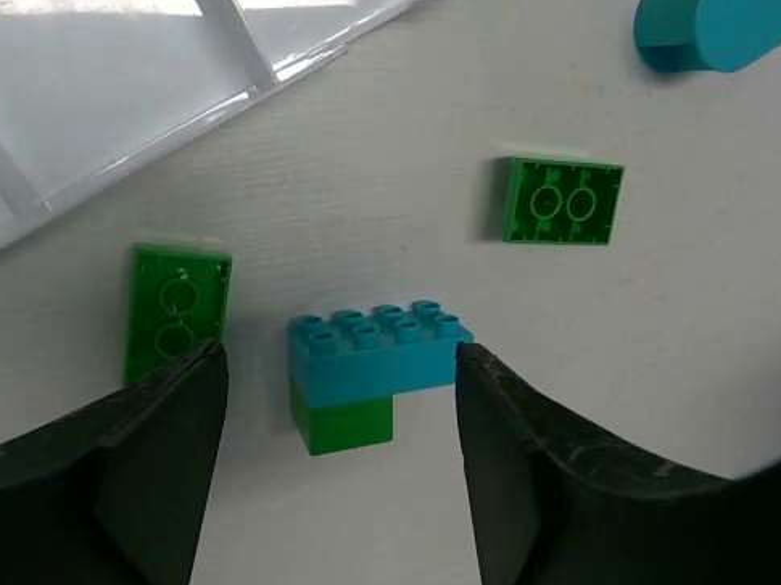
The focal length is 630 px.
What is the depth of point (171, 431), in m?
0.11
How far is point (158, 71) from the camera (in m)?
0.20
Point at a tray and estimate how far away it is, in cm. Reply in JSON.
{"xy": [100, 70], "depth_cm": 19.3}
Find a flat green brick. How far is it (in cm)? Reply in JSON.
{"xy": [177, 311], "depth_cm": 21.5}
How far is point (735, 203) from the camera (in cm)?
29.7
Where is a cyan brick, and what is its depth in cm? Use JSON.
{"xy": [377, 353], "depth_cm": 22.2}
